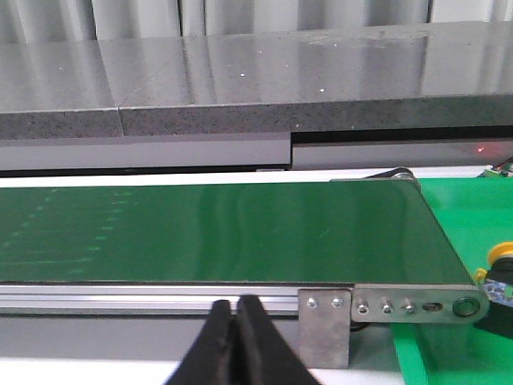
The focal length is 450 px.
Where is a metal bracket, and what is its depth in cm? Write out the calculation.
Location: (325, 325)
Endpoints: (298, 328), (349, 328)
Size in the image = 349 - 298 = 51 px
Physical size: about 3.3 cm
Depth = focal length * physical size / size in the image = 450 * 3.3 / 51 = 29.1 cm
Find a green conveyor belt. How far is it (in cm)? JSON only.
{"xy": [198, 233], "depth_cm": 35.3}
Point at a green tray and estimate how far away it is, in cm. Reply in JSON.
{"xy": [482, 384], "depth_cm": 28.8}
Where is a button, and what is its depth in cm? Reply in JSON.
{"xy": [507, 283], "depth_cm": 33.2}
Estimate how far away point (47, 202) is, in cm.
42.0
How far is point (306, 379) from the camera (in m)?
0.077
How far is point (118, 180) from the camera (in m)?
0.614
